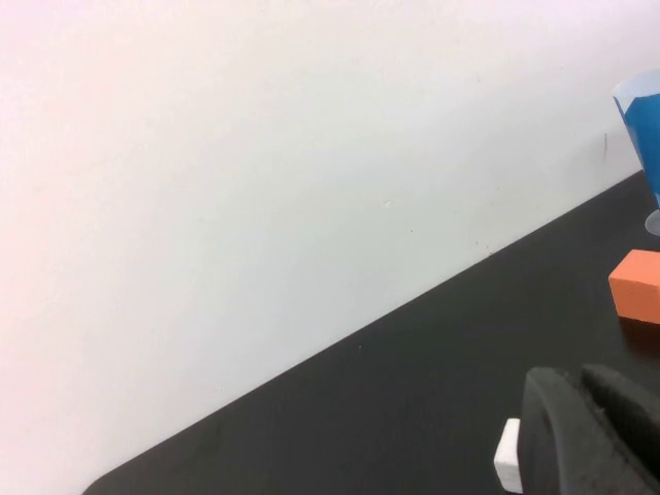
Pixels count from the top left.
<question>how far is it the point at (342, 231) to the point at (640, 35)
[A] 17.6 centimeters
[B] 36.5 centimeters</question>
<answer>B</answer>
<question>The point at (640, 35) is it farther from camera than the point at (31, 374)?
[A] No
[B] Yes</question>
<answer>B</answer>
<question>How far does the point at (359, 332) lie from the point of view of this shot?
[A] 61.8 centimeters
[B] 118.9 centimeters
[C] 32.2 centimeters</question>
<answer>A</answer>
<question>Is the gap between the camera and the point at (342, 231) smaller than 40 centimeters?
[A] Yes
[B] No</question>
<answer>B</answer>
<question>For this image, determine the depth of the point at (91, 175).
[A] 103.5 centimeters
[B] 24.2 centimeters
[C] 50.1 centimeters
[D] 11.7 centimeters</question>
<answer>C</answer>
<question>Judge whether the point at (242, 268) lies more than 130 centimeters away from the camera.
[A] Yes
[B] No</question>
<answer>B</answer>
